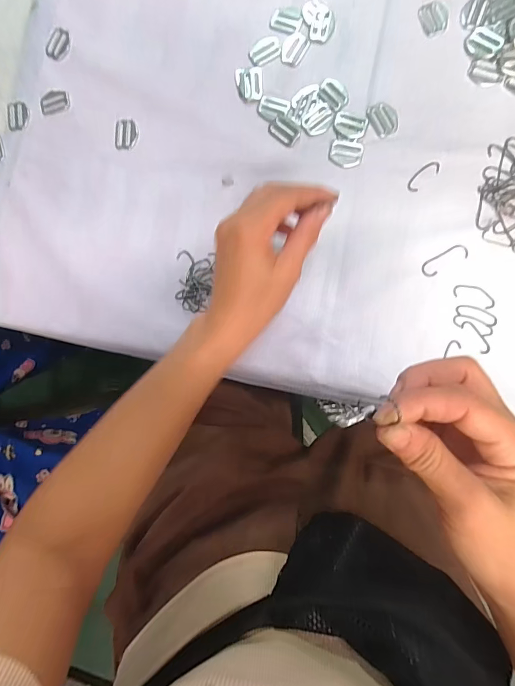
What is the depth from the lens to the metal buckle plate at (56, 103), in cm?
40.5
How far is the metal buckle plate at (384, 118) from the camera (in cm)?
36.6
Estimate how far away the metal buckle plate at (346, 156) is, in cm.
36.9
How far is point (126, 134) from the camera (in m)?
0.395
